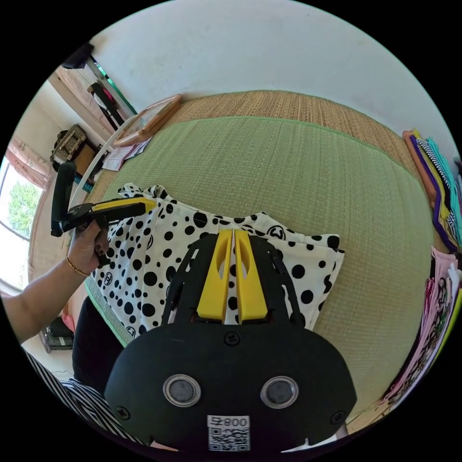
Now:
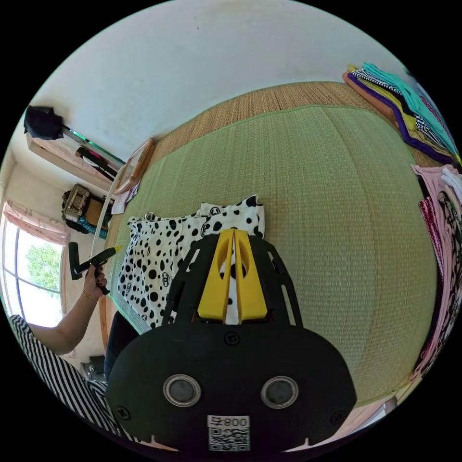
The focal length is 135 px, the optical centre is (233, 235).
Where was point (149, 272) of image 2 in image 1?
[147, 274]
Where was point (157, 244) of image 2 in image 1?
[166, 237]
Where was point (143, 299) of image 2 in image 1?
[130, 303]
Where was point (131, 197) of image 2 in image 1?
[133, 155]
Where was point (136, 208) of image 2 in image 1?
[137, 171]
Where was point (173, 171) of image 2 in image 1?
[206, 141]
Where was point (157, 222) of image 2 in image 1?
[170, 204]
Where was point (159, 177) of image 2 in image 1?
[182, 142]
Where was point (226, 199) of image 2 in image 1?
[293, 217]
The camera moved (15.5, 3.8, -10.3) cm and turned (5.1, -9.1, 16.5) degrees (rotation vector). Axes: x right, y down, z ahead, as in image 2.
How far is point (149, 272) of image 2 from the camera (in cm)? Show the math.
In image 1: (147, 274)
Lens distortion: too large to triangulate
Depth by eye ≈ 37.9 cm
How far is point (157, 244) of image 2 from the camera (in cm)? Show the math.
In image 1: (166, 237)
Lens distortion: too large to triangulate
Depth by eye ≈ 40.0 cm
